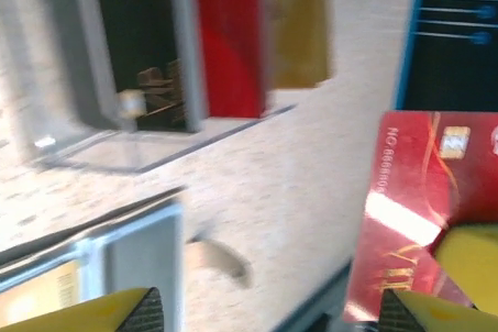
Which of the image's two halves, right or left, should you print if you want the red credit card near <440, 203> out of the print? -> left
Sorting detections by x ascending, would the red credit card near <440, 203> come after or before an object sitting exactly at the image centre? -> after
